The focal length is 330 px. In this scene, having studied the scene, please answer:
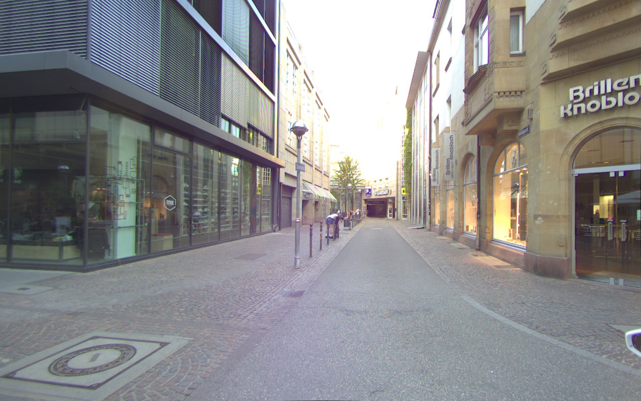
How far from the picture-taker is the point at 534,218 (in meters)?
7.54

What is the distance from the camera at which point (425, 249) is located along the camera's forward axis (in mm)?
11510

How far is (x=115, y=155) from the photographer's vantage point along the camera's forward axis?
8656 mm

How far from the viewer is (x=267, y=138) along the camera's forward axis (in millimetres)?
19399

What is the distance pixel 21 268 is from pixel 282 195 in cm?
1869

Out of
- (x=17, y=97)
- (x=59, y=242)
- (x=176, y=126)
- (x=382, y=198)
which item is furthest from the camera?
(x=382, y=198)

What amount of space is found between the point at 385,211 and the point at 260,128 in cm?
4204

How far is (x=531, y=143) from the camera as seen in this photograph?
7.60 meters

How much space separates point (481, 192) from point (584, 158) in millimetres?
3688

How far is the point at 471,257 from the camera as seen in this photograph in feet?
31.5

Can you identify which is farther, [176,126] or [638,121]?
[176,126]

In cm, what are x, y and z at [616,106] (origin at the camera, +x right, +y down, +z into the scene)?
(566, -178, 634)

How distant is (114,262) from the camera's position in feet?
26.4

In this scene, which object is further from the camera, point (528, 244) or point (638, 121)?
point (528, 244)

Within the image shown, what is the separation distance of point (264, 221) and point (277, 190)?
275 cm

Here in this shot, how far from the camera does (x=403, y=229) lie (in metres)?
21.4

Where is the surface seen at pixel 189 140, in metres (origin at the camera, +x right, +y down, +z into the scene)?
(-4.56, -2.06, 11.24)

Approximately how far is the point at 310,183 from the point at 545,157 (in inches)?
959

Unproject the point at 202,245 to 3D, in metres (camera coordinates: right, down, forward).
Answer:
(-4.39, 1.47, 11.98)

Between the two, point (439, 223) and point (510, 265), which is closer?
point (510, 265)

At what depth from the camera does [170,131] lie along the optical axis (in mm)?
10991

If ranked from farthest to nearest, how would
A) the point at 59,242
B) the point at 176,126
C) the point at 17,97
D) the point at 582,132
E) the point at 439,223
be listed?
the point at 439,223 > the point at 176,126 > the point at 59,242 > the point at 17,97 > the point at 582,132

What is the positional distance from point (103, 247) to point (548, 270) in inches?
427
